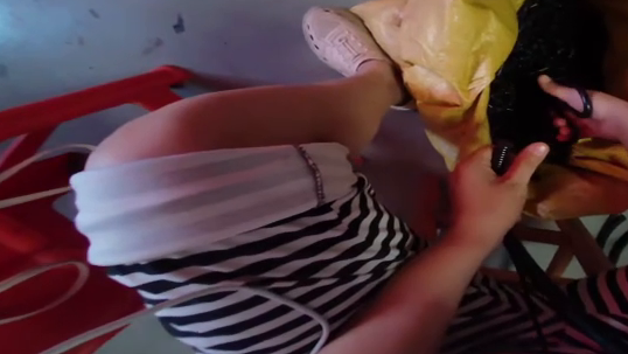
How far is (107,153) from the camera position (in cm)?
25.0

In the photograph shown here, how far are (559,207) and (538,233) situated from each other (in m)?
0.16

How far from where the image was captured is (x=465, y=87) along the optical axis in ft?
1.27

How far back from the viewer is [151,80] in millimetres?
694

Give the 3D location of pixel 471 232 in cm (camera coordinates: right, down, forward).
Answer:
(12.1, 6.1, 28.6)

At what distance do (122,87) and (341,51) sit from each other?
322 mm

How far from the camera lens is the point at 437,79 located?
0.42 meters

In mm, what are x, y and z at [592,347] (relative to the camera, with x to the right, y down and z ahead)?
(222, 189, 283)

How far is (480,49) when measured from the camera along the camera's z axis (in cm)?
35.2

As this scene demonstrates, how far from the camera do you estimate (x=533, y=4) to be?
43.5 cm

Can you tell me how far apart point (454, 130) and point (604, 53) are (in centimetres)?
28.3

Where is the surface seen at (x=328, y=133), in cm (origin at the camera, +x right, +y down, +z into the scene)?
(1.3, -4.8, 32.6)

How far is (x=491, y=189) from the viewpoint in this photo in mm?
292

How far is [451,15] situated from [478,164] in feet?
0.65

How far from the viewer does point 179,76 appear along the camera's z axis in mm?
741

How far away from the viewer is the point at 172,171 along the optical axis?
22.9 cm
